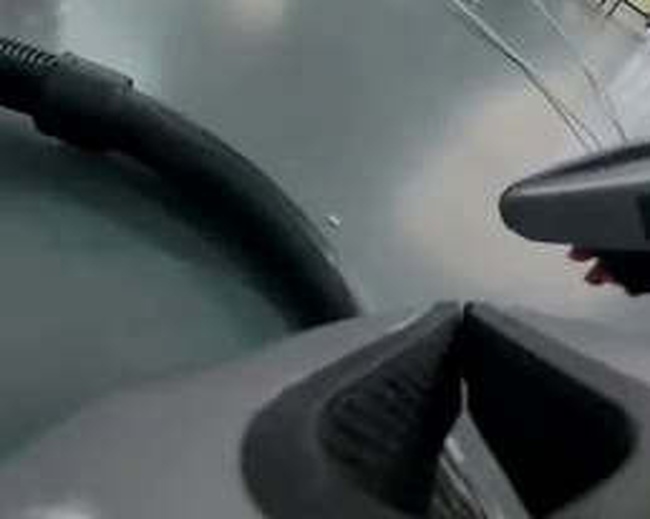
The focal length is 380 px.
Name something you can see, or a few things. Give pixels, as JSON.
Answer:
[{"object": "hose", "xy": [18, 89]}]

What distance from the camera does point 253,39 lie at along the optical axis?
0.328 metres

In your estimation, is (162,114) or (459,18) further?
(459,18)

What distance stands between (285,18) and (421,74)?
6.61 inches

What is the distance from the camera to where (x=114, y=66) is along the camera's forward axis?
262mm

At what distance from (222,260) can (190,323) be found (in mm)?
39

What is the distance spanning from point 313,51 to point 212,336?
0.281 meters

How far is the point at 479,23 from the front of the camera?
0.528 m

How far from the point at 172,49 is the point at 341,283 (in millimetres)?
238

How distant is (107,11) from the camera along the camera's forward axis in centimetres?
28.4

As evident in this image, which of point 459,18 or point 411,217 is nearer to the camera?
point 411,217

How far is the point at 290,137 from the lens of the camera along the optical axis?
28.4 centimetres

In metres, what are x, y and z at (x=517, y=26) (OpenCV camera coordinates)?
(0.398, -0.485, 0.625)

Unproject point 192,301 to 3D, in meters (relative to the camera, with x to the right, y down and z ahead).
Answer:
(-0.068, 0.023, 0.211)

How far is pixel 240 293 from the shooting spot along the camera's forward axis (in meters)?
0.221

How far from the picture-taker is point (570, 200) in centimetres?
12.2

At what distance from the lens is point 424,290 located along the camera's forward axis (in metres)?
0.252
